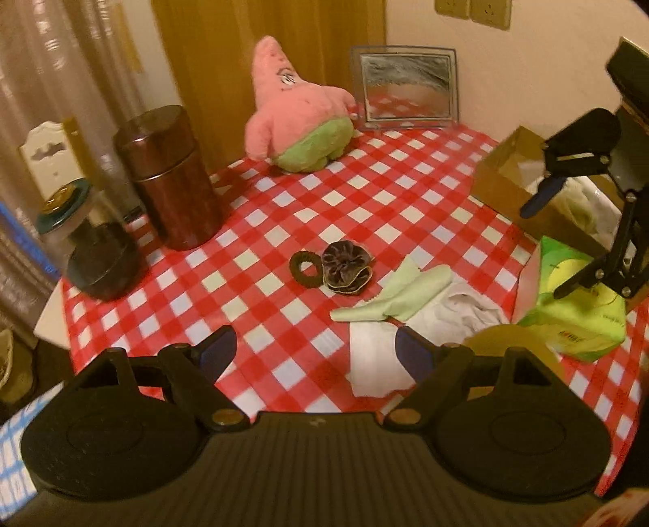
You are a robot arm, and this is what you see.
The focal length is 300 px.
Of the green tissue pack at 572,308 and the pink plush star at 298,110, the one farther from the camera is the pink plush star.
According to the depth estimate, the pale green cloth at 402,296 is 30 cm from the camera.
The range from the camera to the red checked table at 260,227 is 44 cm.
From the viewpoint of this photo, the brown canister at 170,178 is 34 cm away.
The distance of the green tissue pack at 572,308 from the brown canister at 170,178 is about 48 cm.
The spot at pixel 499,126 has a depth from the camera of 50 cm.
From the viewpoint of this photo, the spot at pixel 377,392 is 28 cm away.
